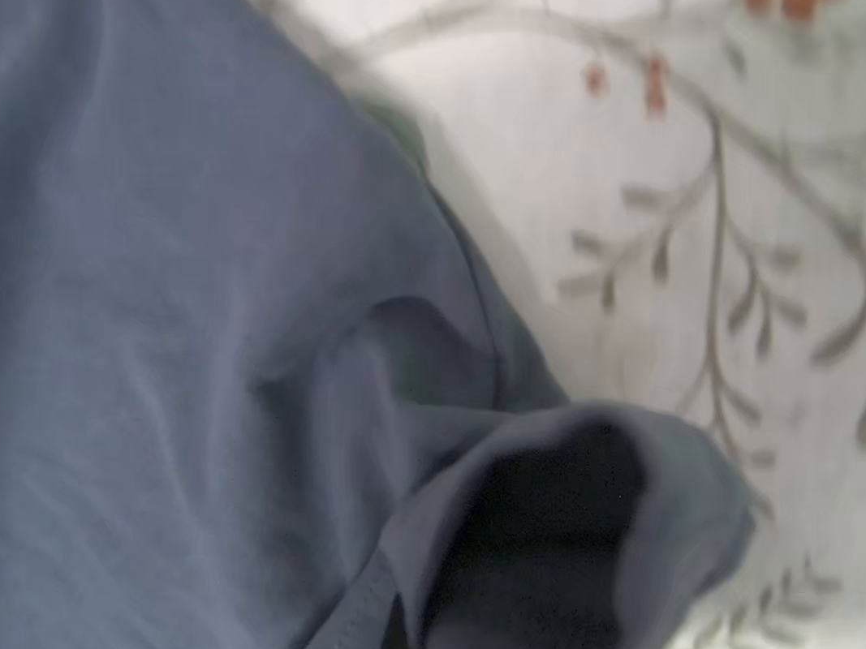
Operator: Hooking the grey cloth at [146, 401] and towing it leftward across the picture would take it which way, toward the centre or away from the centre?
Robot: Away from the centre.
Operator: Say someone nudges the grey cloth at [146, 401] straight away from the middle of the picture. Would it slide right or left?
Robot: Left.
